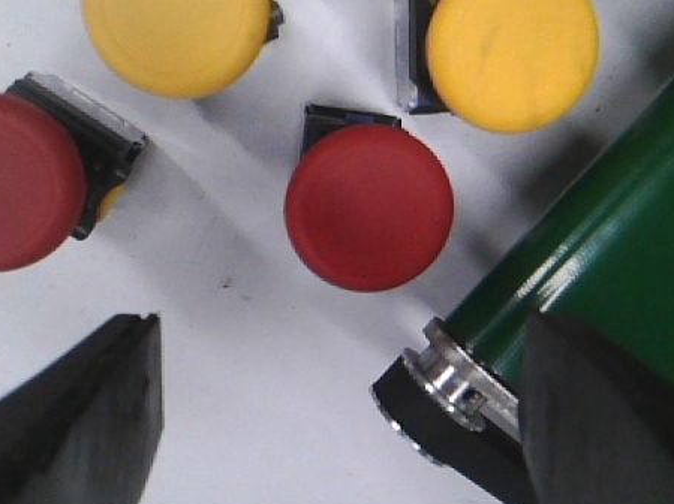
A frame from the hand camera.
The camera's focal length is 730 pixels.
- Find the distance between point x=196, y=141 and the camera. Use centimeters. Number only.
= 23.1
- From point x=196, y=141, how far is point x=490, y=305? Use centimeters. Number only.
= 10.7
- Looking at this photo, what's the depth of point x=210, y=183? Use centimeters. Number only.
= 23.5
